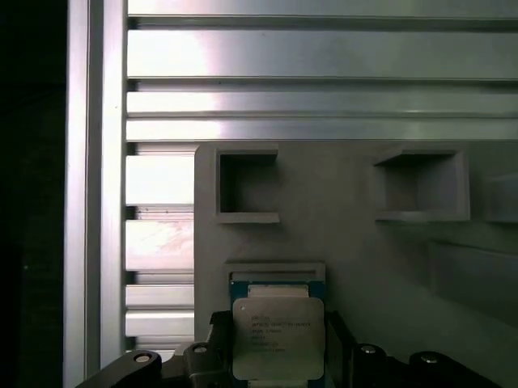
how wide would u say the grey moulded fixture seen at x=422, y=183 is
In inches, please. Approximately 2.0 inches.
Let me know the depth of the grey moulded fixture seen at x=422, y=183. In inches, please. Estimated at 7.4 inches.
